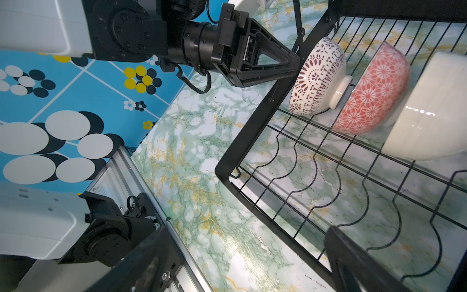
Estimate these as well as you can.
Shift needed to aim at the red-brown patterned bowl near (383, 82), excluding any forward motion (centimeters)? Count right and down as positive.
=> (15.0, -6.4)
What's the forward offset of the dish rack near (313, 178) from the fingertips along the tool axis (centimeters)?
=> 14.5
Please report the left/right offset of the dish rack from the gripper. (in centimeters) Positive means right.
=> 11.0
Along the approach direction, how far must the gripper still advance to reach the red-brown patterned bowl near (383, 82) (centimeters)?
=> 12.3
